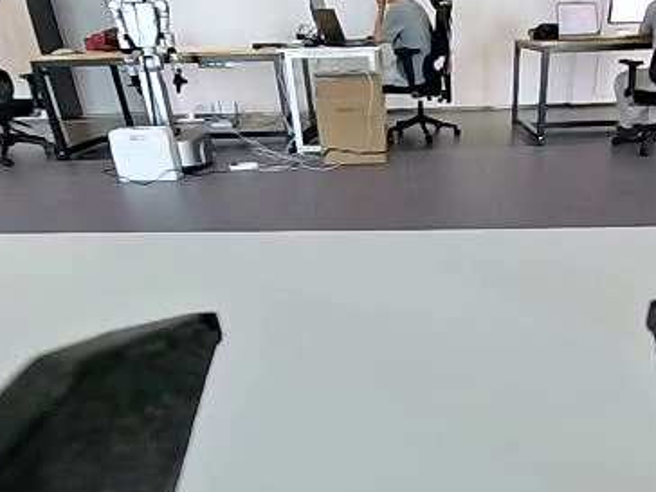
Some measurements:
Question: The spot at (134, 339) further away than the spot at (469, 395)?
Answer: No

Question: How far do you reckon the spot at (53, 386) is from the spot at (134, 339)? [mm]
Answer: approx 15 mm

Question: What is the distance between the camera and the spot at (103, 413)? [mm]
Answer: It's about 70 mm away.

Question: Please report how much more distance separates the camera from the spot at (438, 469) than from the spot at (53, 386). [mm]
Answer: I'd say 168 mm.

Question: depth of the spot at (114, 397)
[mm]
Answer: Close to 73 mm.

